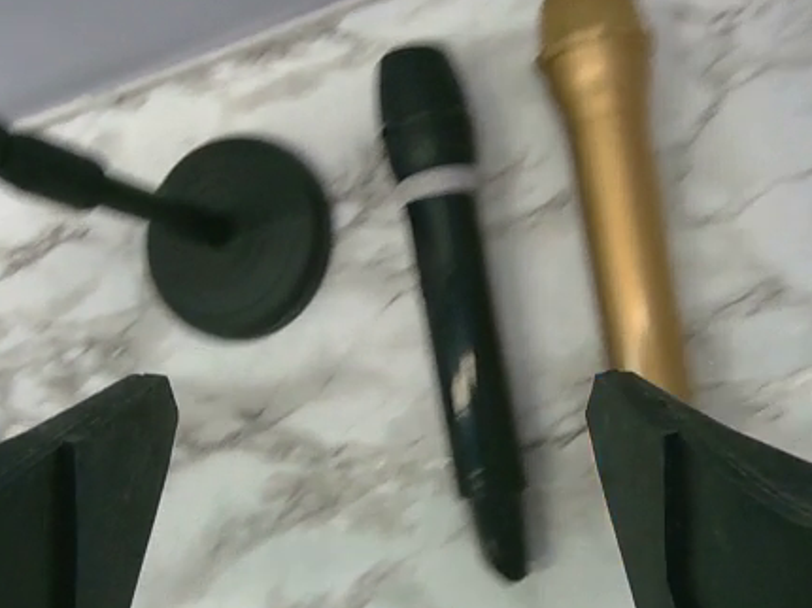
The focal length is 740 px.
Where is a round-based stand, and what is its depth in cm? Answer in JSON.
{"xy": [240, 287], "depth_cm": 37.5}
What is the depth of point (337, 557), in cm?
35.4
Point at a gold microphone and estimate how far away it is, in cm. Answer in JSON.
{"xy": [592, 33], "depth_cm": 29.4}
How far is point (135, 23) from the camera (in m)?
0.40
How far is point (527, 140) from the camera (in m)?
0.35
